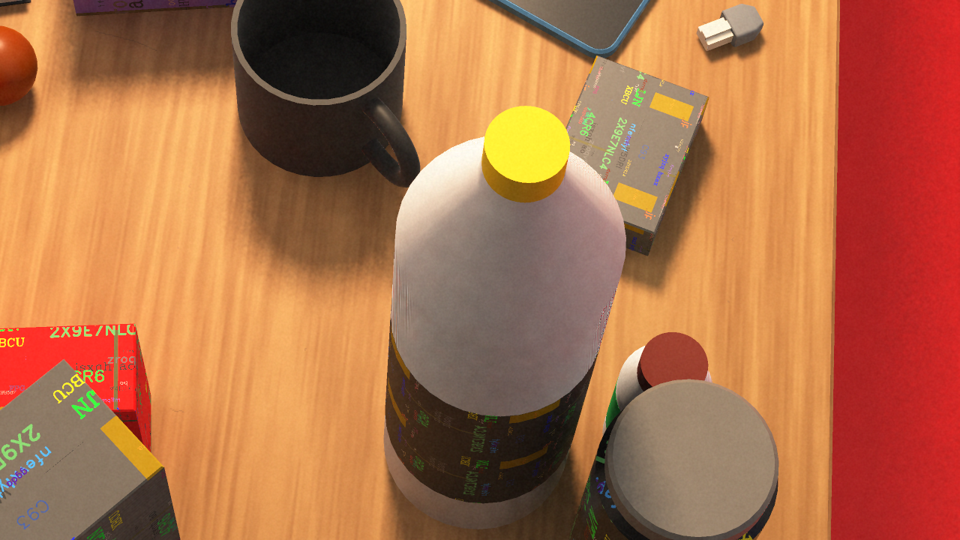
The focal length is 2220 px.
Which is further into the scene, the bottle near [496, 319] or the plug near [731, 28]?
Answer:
plug
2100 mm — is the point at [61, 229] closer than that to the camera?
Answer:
Yes.
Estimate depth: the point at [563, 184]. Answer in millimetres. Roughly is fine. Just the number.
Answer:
787
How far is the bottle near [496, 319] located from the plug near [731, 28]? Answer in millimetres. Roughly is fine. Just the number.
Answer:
375
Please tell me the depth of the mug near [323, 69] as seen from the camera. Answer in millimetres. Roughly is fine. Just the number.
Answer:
1125
